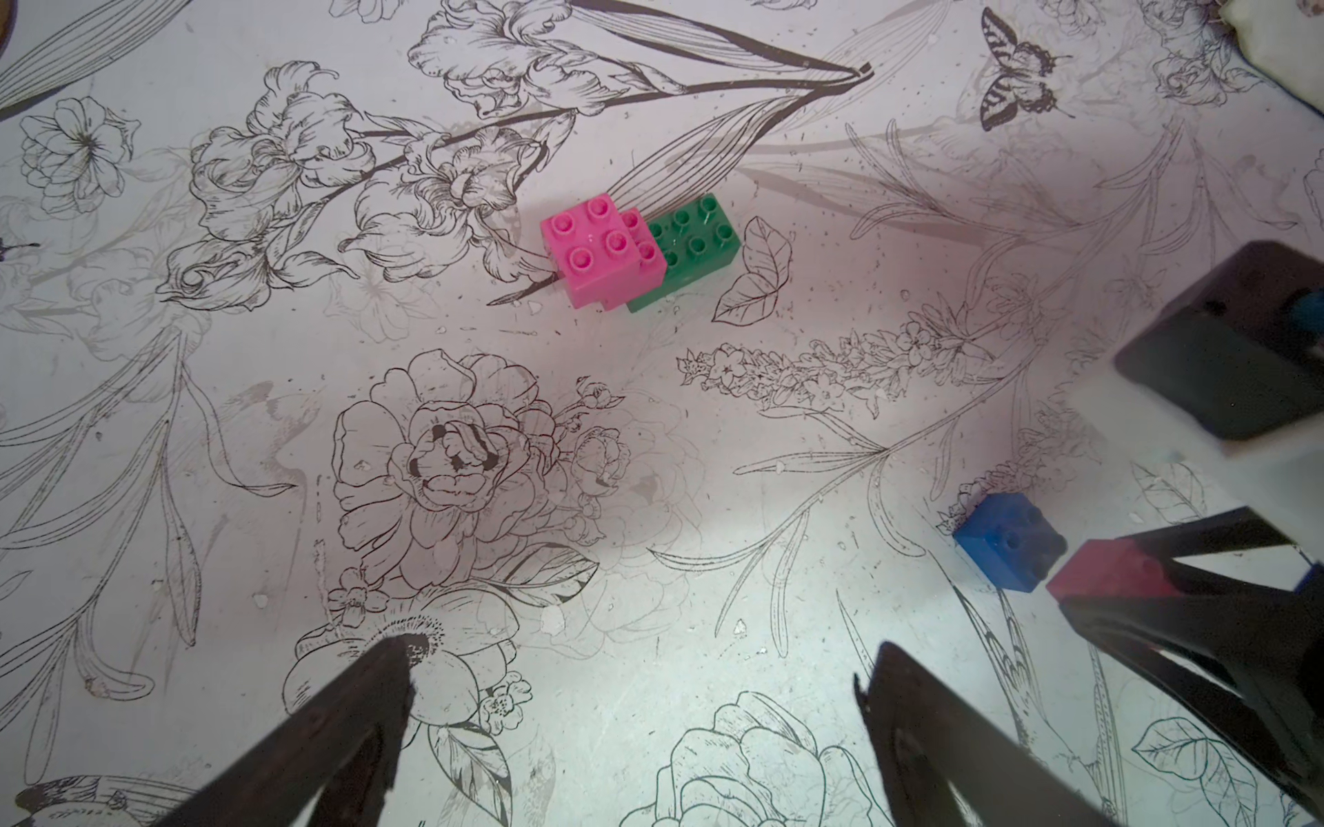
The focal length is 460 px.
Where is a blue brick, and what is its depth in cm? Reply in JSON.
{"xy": [1009, 544], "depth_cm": 21.7}
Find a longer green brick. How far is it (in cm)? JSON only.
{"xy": [698, 240], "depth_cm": 23.3}
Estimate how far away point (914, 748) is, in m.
0.082
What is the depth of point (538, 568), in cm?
21.6
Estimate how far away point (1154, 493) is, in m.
0.251
